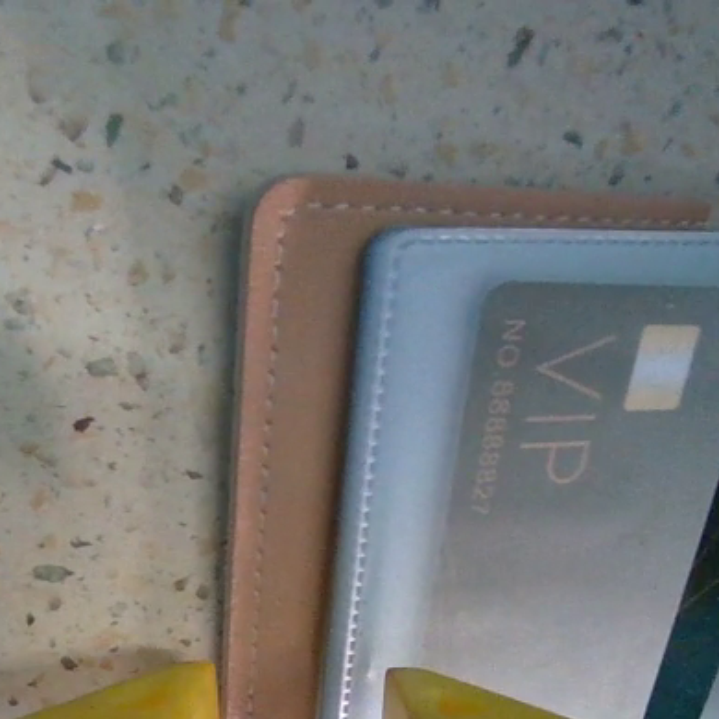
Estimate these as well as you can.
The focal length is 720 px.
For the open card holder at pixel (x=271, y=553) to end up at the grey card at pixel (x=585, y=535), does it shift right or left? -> right
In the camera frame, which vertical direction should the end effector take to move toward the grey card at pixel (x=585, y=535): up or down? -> up
